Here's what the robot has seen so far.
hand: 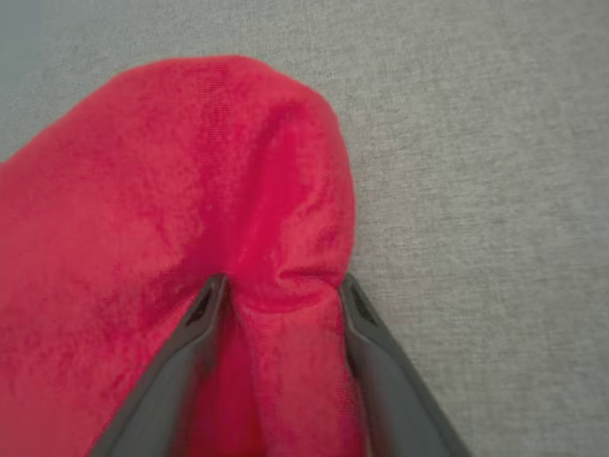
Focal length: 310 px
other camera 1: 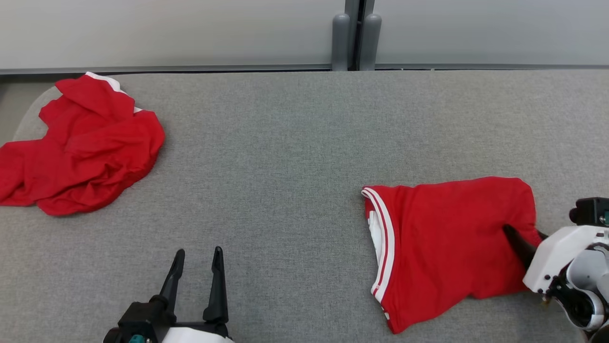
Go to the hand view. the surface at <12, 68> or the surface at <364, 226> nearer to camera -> the surface at <364, 226>
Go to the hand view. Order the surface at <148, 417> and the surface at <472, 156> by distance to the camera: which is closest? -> the surface at <148, 417>
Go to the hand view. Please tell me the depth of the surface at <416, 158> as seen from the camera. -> 4.5 inches
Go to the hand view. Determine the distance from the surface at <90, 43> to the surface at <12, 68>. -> 2.1 inches
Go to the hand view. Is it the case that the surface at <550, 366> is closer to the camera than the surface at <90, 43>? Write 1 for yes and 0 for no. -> 1
